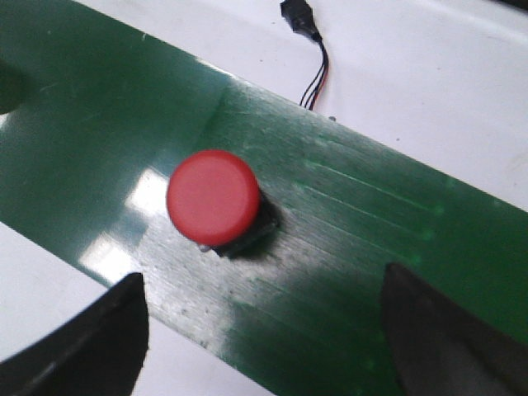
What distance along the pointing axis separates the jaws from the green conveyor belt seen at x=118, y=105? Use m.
That'd be 0.153 metres.
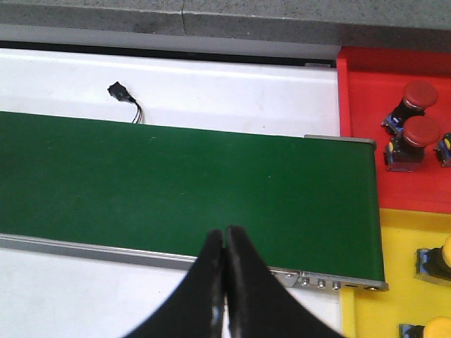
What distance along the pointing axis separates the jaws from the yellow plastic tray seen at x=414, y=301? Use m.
That'd be 0.185 metres.
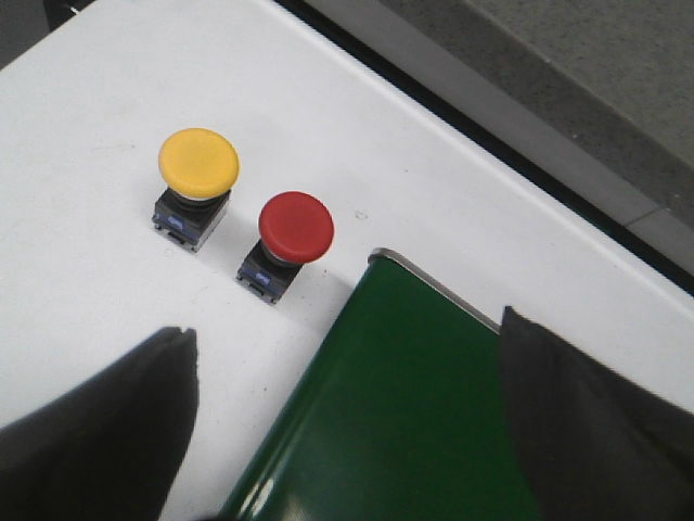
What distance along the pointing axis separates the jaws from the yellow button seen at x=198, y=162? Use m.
That'd be 0.161 metres.
